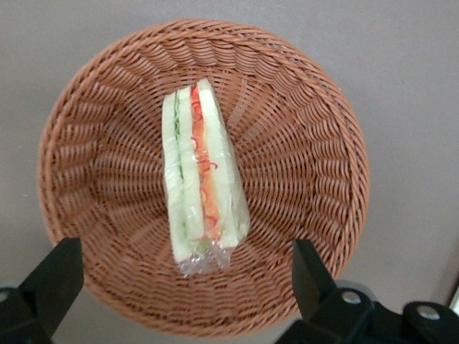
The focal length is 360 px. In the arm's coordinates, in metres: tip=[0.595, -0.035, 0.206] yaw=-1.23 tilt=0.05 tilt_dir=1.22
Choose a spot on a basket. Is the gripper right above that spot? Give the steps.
Basket: pixel (307, 144)
Going straight down, the gripper lands at: (204, 183)
Offset right in the picture ≈ 0.094 m
Offset up in the picture ≈ 0.012 m
Picture right, in the arm's axes = (cos(yaw), sin(yaw)) = (cos(-1.23), sin(-1.23)) = (0.334, -0.942)
Picture up, in the arm's axes = (-sin(yaw), cos(yaw)) = (0.942, 0.334)
Move = offset right × picture right + offset up × picture up = 0.094 × (0.334, -0.942) + 0.012 × (0.942, 0.334) = (0.043, -0.085) m
Goal = tip + move = (0.595, -0.035) + (0.043, -0.085) = (0.638, -0.120) m
Distance to move = √(0.043² + (-0.085)²) = 0.095 m
Lined up (within 0.02 m)? 0.095 ≥ 0.02, so no
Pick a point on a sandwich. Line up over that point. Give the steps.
Sandwich: pixel (200, 172)
Going straight down, the gripper lands at: (204, 183)
Offset right in the picture ≈ -0.003 m
Offset up in the picture ≈ 0.007 m
Picture right, in the arm's axes = (cos(yaw), sin(yaw)) = (cos(-1.23), sin(-1.23)) = (0.334, -0.942)
Picture up, in the arm's axes = (-sin(yaw), cos(yaw)) = (0.942, 0.334)
Move = offset right × picture right + offset up × picture up = -0.003 × (0.334, -0.942) + 0.007 × (0.942, 0.334) = (0.006, 0.005) m
Goal = tip + move = (0.595, -0.035) + (0.006, 0.005) = (0.601, -0.030) m
Distance to move = √(0.006² + 0.005²) = 0.008 m
Lined up already (within 0.02 m)? 0.008 < 0.02, so yes
